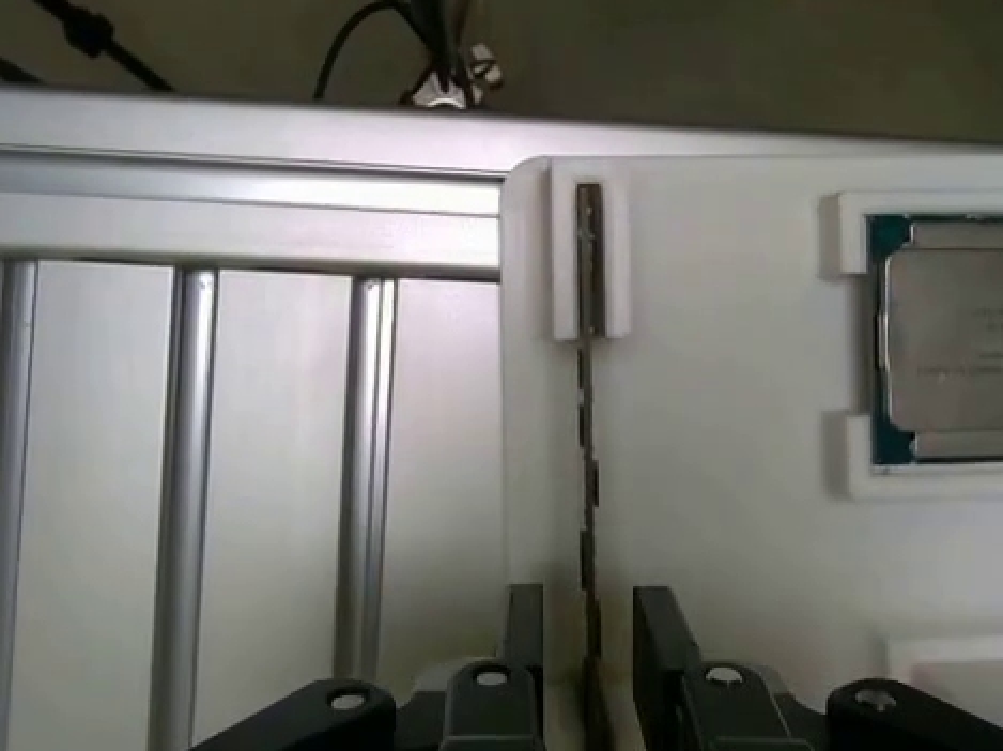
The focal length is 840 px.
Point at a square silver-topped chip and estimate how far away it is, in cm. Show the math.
Pixel: (980, 334)
Edge pixels: (980, 249), (980, 433)
Size in pixels = 433 − 249 = 184 px
True size ≈ 3.8 cm
Depth = focal length × true size / size in pixels = 840 × 3.8 / 184 = 17.3 cm
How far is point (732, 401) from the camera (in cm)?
18.2
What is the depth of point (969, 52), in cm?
107.8
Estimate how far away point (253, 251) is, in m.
0.18
